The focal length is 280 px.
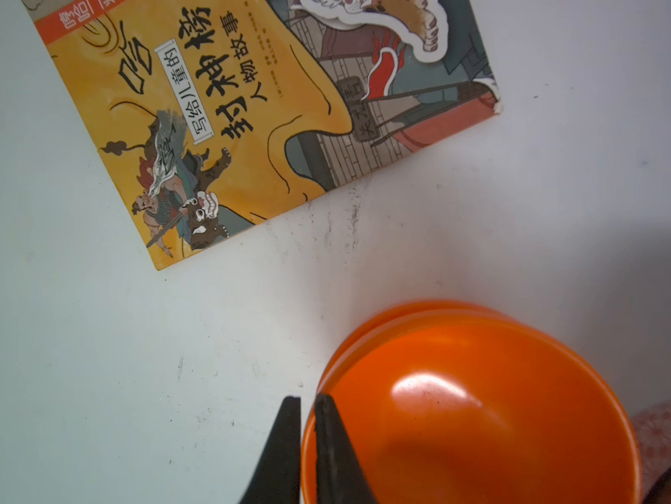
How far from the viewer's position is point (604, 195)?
0.548 feet

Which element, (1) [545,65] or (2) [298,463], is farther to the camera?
(1) [545,65]

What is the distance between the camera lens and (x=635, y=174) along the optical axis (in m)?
0.165

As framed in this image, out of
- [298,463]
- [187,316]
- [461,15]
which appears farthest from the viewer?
[187,316]

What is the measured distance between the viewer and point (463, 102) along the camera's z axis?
162 mm

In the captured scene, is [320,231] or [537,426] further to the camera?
[320,231]

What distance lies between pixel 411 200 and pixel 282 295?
0.319 feet

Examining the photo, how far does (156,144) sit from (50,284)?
137 millimetres

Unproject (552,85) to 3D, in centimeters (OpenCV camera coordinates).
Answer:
(11.6, -8.4, 16.4)

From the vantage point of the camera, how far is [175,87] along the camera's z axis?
16.3cm

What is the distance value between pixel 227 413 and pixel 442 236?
0.181 metres

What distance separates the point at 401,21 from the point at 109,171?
0.637 feet

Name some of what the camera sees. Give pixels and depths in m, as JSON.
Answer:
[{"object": "top orange bowl", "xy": [478, 415], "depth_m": 0.148}]

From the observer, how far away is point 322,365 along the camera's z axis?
185 millimetres

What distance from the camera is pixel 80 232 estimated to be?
0.621ft

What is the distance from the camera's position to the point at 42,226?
0.626ft

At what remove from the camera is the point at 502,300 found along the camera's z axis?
0.175 m

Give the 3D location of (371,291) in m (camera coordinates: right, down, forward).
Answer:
(0.021, 0.023, 0.179)
